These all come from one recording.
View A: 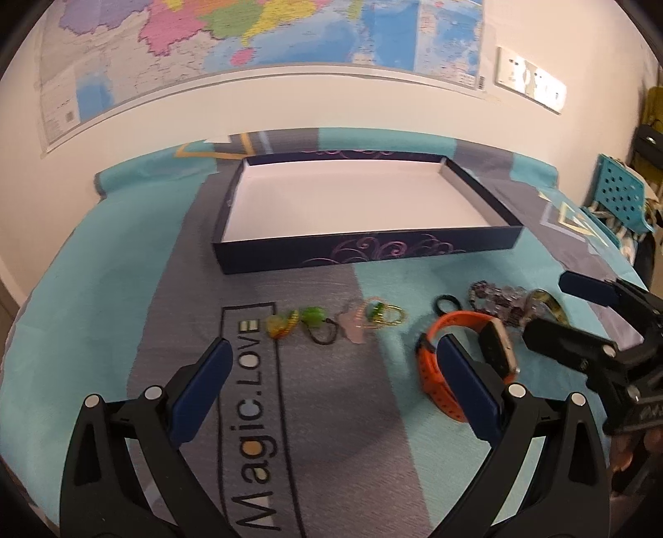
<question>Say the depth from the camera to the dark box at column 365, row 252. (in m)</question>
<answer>approx. 0.200 metres</answer>
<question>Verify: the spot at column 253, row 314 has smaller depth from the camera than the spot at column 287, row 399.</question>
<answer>no</answer>
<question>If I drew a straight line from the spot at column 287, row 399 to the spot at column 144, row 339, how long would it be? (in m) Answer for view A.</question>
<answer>approx. 0.113 metres</answer>
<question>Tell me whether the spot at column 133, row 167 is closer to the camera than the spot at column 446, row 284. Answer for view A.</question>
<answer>no</answer>
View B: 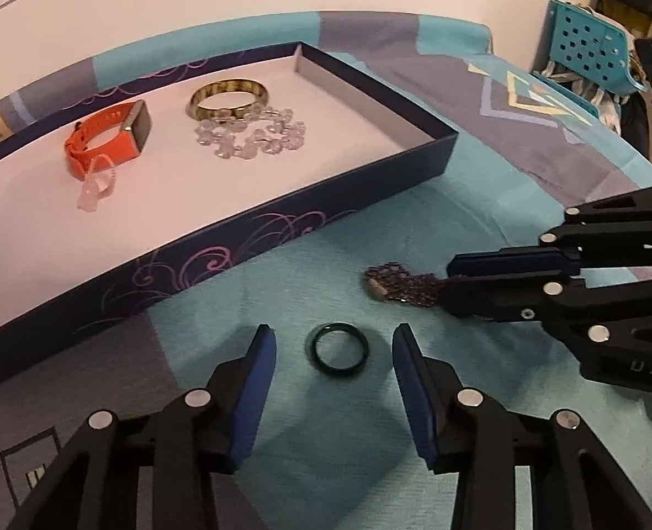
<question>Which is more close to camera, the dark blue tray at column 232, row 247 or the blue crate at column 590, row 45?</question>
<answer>the dark blue tray</answer>
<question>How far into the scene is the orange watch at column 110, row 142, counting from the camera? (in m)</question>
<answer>approx. 0.166 metres</answer>
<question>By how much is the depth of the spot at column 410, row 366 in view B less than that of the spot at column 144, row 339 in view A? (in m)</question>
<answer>0.044 metres</answer>
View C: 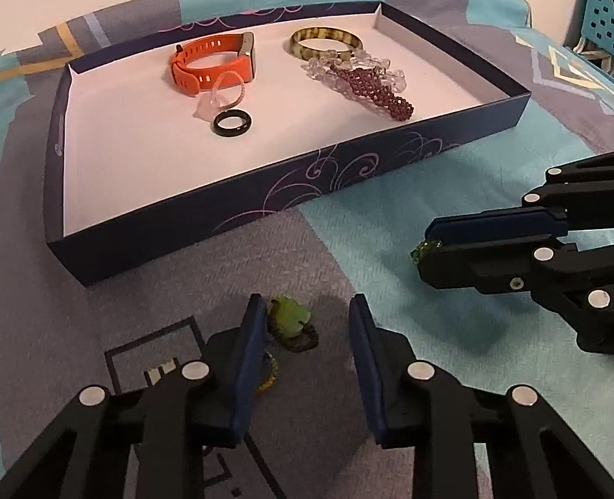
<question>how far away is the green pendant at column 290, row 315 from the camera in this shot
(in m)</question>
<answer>approx. 0.123 metres</answer>
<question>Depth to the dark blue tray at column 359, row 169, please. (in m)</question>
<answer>approx. 0.162 metres</answer>
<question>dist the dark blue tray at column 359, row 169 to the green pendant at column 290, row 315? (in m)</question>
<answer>approx. 0.079 metres</answer>
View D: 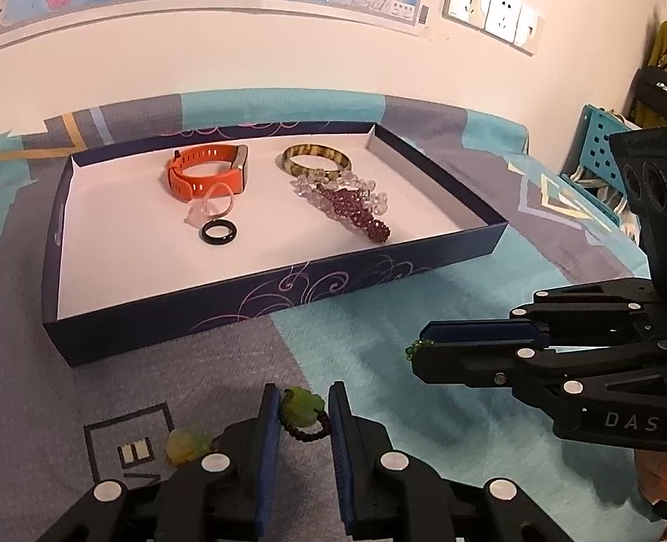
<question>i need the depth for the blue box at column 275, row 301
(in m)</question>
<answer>approx. 0.173 metres</answer>
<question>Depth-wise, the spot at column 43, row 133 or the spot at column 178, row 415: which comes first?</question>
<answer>the spot at column 178, row 415</answer>
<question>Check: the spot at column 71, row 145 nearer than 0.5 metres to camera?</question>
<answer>yes</answer>
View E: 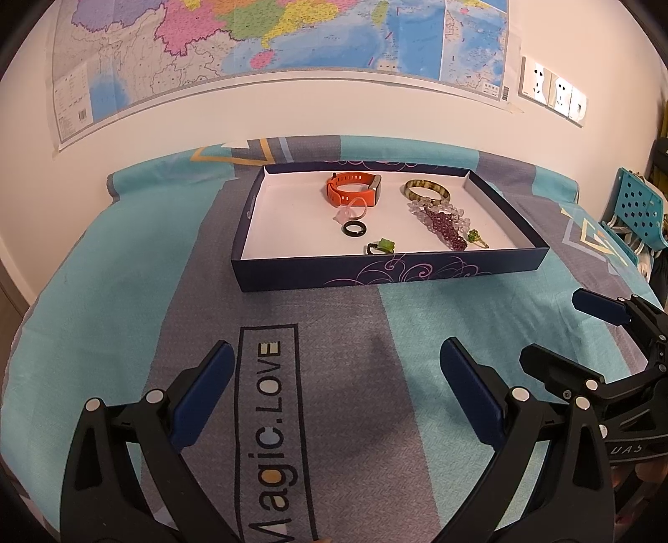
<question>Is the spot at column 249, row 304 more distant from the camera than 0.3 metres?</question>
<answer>no</answer>
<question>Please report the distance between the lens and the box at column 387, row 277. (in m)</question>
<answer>approx. 0.193 metres</answer>
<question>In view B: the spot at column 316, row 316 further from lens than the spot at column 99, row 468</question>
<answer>yes</answer>
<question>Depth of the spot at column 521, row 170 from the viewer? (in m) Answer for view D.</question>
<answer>approx. 0.464 metres</answer>
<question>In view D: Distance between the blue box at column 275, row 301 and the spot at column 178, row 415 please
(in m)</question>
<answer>approx. 0.072 metres</answer>
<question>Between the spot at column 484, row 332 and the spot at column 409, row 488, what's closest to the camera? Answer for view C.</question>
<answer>the spot at column 409, row 488</answer>
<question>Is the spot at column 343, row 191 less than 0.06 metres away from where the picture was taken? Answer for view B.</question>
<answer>no</answer>
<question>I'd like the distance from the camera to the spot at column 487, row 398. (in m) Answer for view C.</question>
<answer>approx. 0.072 metres</answer>
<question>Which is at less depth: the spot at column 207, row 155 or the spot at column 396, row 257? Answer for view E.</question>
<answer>the spot at column 396, row 257</answer>
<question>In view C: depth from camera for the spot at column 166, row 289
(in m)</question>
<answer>approx. 0.133 metres</answer>
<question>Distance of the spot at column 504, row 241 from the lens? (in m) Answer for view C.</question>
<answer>approx. 0.110 metres</answer>
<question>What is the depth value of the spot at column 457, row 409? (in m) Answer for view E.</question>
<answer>approx. 0.125 metres</answer>
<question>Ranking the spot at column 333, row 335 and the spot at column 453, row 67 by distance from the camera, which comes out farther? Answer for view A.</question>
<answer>the spot at column 453, row 67</answer>
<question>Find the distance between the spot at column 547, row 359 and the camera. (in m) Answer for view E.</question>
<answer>approx. 0.091 metres</answer>
